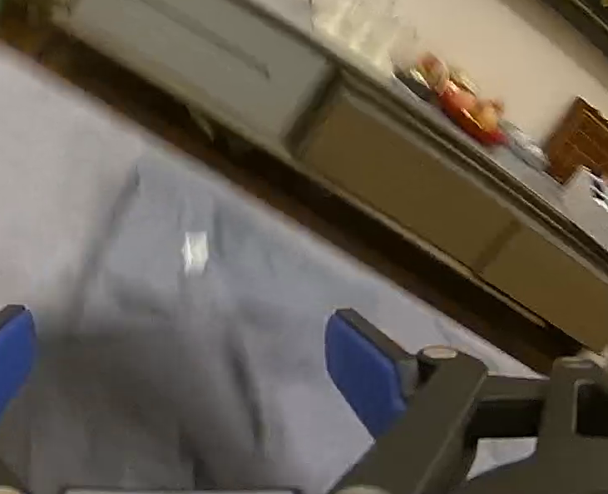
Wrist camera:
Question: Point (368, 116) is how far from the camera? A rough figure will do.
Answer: Approx. 1.4 m

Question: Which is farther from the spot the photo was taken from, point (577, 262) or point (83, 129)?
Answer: Point (577, 262)

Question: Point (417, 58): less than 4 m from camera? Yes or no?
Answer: Yes

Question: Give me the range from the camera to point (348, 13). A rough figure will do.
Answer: Approx. 1.4 m

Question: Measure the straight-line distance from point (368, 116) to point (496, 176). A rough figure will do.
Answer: Approx. 0.4 m

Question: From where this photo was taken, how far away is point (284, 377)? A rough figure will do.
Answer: Approx. 0.4 m

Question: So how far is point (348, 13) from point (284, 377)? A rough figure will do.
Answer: Approx. 1.2 m

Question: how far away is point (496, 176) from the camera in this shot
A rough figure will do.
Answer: Approx. 1.4 m

